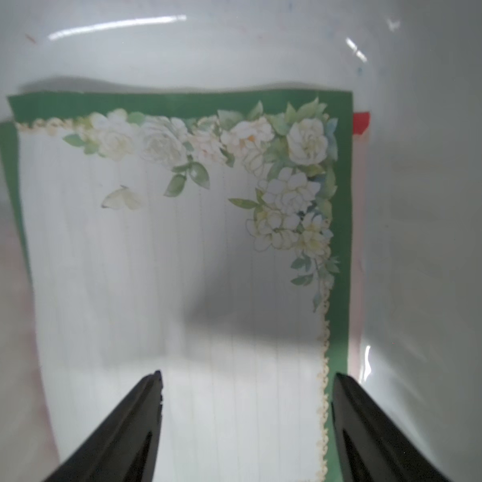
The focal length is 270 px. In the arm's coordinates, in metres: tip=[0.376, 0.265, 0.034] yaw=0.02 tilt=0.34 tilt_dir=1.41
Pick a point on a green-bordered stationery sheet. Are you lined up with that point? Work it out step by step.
Green-bordered stationery sheet: at (177, 250)
Going straight down, the gripper lands at: (250, 359)
Error right in the image ~ -0.029 m
Error up in the image ~ 0.044 m
Image right, in the arm's axes = (cos(yaw), sin(yaw)) = (cos(0.02), sin(0.02)) = (1.000, 0.020)
Image up, in the arm's axes = (-sin(yaw), cos(yaw)) = (-0.020, 1.000)
Move = error right * image right + error up * image up = -0.029 * (1.000, 0.020) + 0.044 * (-0.020, 1.000) = (-0.030, 0.043) m
New position = tip + move = (0.376, 0.265) + (-0.030, 0.043) = (0.346, 0.308) m
Distance to move = sqrt((-0.030)**2 + 0.043**2) = 0.052 m
Lined up (within 0.02 m)? 0.052 >= 0.02, so no
